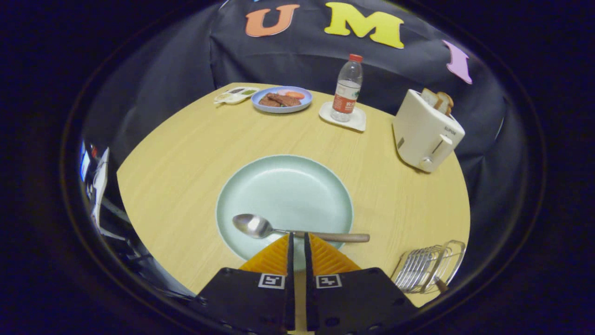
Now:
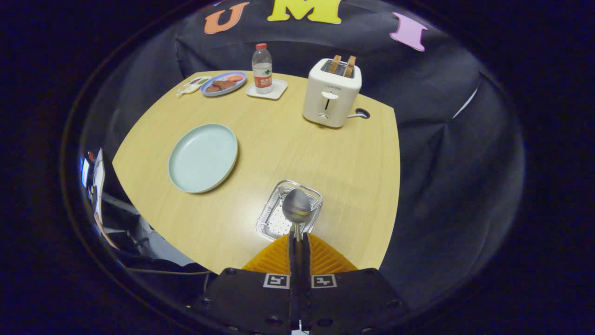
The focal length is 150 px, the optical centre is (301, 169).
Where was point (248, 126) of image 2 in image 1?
[345, 165]
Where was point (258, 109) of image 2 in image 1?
[347, 141]
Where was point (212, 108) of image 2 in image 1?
[276, 130]
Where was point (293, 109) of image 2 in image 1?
[386, 147]
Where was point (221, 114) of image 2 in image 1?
[294, 140]
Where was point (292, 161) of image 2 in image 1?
[408, 216]
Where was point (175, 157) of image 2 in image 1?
[223, 202]
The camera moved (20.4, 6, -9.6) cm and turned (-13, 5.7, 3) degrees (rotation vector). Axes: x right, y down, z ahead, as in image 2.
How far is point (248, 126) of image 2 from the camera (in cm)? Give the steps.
Match in image 1: (345, 165)
Lens distortion: too large to triangulate
Depth ≈ 38.3 cm
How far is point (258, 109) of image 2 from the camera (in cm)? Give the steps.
Match in image 1: (347, 141)
Lens distortion: too large to triangulate
Depth ≈ 41.7 cm
